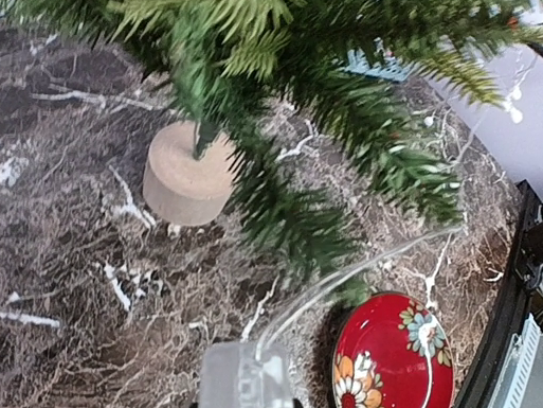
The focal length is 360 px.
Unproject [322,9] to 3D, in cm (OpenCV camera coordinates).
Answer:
(2.0, -7.2, 12.0)

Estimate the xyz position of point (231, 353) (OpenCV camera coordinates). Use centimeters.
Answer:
(-1.0, 3.9, 8.8)

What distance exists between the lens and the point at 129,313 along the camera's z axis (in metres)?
0.25

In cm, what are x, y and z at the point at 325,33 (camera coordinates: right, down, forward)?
(2.3, -6.9, 13.5)

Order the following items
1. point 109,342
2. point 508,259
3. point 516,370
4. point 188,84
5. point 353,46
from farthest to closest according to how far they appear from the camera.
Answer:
point 508,259 > point 516,370 > point 109,342 > point 353,46 > point 188,84

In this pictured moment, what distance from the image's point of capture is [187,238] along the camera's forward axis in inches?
11.69

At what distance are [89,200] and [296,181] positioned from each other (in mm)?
206

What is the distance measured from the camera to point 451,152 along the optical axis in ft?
1.85

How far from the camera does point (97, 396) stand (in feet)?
0.68

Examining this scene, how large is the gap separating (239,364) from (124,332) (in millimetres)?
189

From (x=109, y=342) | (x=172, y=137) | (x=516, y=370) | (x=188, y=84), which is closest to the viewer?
(x=188, y=84)

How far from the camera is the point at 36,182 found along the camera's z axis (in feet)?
0.86

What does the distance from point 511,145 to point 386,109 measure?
735 millimetres

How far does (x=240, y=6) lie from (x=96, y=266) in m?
0.23

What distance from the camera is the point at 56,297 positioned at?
8.98 inches

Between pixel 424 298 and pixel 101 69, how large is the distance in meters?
0.44

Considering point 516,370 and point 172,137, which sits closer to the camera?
point 172,137

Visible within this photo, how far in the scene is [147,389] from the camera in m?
0.23

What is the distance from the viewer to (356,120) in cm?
13.2

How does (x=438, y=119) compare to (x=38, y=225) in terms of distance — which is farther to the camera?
(x=438, y=119)

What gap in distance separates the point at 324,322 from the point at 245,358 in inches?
9.41

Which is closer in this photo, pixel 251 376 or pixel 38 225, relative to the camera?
pixel 251 376

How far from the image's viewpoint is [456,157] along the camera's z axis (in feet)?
1.84
